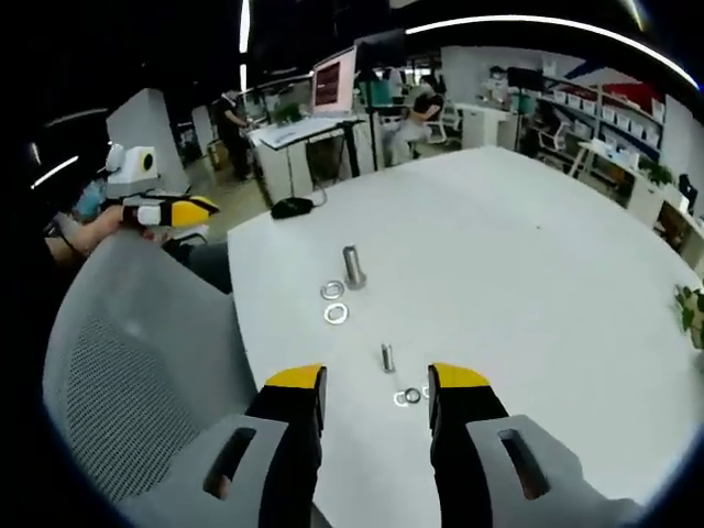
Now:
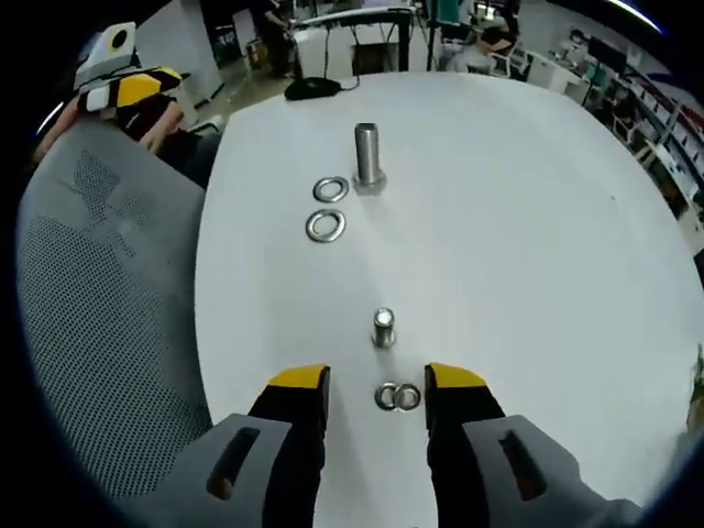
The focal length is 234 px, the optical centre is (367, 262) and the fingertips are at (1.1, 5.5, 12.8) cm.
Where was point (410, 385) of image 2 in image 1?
[413, 388]
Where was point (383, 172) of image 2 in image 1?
[364, 272]
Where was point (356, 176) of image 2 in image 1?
[347, 278]
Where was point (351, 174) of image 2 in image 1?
[343, 278]
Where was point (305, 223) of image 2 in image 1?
[321, 315]
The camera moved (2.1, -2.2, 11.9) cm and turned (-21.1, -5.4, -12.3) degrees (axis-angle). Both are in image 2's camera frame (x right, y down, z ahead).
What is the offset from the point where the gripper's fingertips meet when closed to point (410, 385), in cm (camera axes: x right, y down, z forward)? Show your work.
Same point in image 1: (413, 388)
Lens distortion: too large to triangulate
Estimated depth ≈ 13.7 cm
Right of the camera ≈ 2.8 cm
Down from the camera ≈ 8.1 cm
From the fingertips = (right, down, depth) - fingertips = (2.8, 8.1, 13.7) - (1.1, 5.5, 12.8) = (1.7, 2.6, 0.9) cm
Between the fingers? no
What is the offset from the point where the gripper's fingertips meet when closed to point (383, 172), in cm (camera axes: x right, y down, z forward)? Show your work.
Same point in image 1: (364, 272)
Lens distortion: too large to triangulate
Estimated depth ≈ 21.0 cm
Right of the camera ≈ 1.5 cm
Down from the camera ≈ -8.6 cm
From the fingertips = (right, down, depth) - fingertips = (1.5, -8.6, 21.0) - (1.1, 5.5, 12.8) = (0.4, -14.1, 8.2) cm
Between the fingers? no
